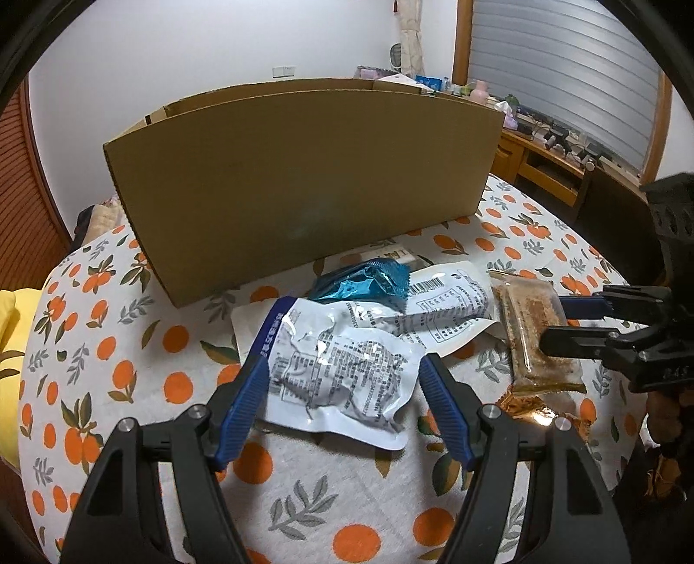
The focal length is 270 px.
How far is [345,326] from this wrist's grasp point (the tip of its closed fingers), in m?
0.015

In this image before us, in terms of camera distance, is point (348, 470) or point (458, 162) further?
point (458, 162)

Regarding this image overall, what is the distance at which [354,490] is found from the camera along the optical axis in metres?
0.094

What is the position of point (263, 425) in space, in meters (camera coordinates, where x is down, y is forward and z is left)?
(0.068, 0.114, 0.040)

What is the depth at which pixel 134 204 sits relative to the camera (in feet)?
0.326

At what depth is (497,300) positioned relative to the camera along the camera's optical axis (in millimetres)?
166

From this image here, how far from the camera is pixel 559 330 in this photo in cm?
11.4

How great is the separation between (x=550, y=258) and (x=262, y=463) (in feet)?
1.011

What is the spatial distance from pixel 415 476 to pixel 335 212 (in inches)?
6.40

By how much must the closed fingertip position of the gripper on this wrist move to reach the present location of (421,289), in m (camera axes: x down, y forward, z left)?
(-0.034, 0.032, -0.048)

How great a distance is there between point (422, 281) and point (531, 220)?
233 millimetres

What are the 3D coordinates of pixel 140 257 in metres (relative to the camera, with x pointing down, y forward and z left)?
(-0.029, 0.198, 0.195)

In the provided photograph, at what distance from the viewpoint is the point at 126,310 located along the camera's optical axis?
15.5 cm

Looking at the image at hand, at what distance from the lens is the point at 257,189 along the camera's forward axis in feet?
0.439

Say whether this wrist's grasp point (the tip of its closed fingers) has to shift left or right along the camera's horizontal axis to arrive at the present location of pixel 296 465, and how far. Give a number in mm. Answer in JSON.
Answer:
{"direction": "left", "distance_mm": 22}

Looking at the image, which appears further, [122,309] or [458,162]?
[458,162]

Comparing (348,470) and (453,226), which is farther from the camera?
(453,226)

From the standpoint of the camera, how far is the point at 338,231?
188 millimetres

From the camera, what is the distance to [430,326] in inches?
5.73

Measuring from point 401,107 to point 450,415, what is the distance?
0.537 ft

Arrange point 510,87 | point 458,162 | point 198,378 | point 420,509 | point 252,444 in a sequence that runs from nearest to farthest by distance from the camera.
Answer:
point 420,509 < point 252,444 < point 198,378 < point 458,162 < point 510,87

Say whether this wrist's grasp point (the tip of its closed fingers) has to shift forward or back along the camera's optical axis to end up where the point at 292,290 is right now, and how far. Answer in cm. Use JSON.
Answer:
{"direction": "forward", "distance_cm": 4.7}

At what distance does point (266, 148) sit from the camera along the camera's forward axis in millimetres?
119

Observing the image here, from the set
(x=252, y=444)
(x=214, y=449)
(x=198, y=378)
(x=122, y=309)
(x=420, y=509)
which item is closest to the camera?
(x=214, y=449)

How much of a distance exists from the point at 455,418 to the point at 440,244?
0.576ft

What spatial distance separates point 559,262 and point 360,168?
0.236 metres

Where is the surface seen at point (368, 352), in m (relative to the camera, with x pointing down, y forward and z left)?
(0.030, 0.119, -0.011)
